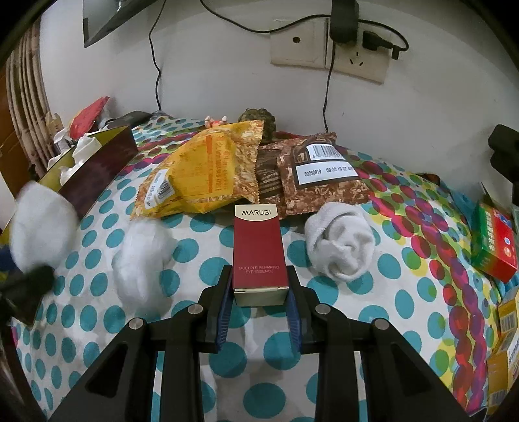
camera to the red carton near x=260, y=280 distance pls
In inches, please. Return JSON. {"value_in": 3.9}
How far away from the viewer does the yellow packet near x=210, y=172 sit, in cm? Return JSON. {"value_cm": 15.7}
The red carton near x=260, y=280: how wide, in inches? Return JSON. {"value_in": 1.1}
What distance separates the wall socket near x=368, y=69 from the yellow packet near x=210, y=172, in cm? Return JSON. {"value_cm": 24.5}
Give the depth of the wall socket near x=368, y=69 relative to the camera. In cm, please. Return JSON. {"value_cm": 17.7}
